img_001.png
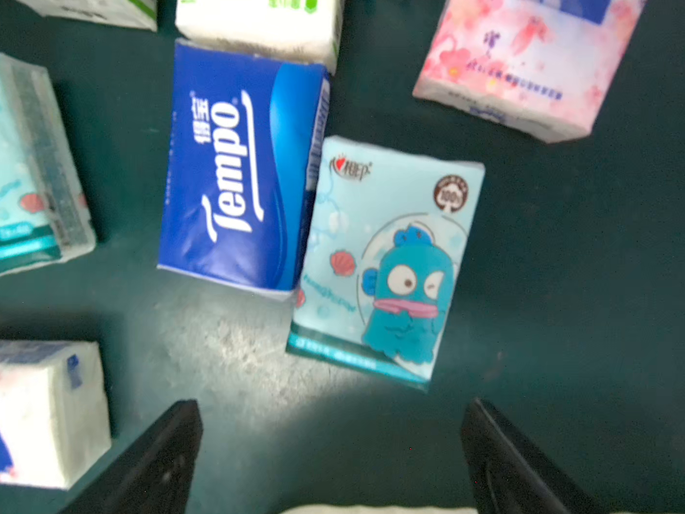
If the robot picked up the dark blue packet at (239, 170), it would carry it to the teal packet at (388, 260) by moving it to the right in the frame.
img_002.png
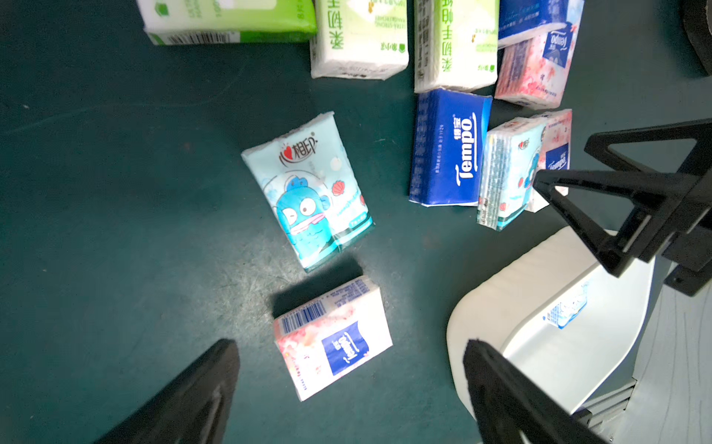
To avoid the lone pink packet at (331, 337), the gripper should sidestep right.
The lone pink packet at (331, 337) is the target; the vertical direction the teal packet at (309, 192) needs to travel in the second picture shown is down.
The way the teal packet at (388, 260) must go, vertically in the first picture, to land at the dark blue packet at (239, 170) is up.
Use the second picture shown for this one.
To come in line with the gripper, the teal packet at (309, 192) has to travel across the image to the right.
